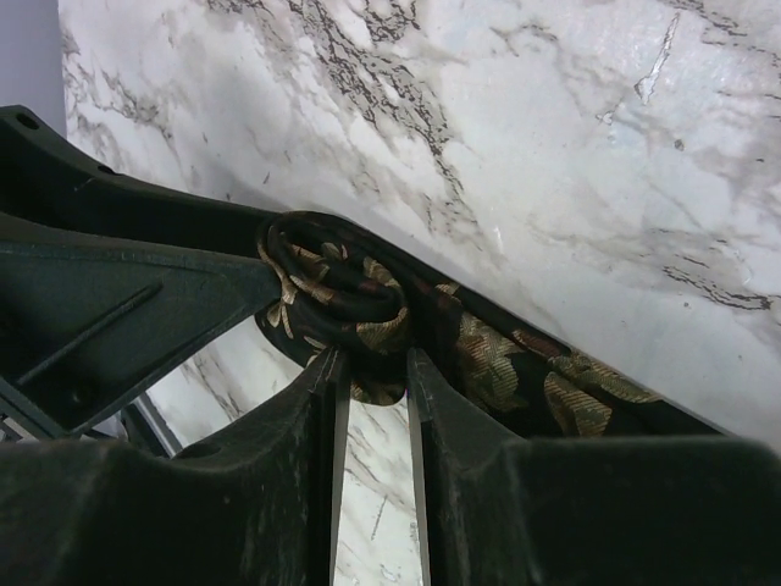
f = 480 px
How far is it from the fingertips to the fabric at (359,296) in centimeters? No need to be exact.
2cm.

